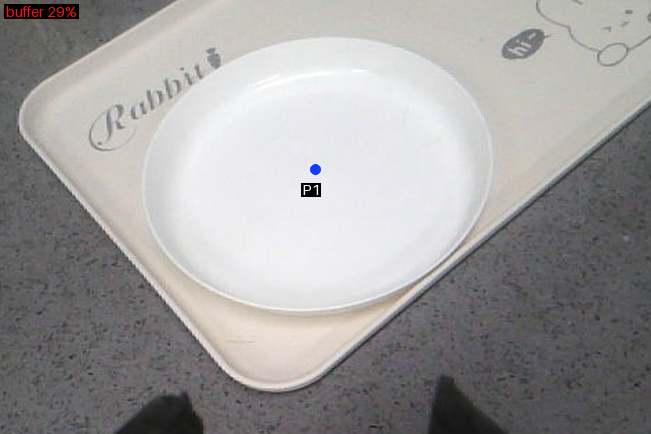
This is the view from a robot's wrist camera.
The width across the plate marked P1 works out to 0.182 m.
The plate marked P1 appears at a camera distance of 0.374 m.
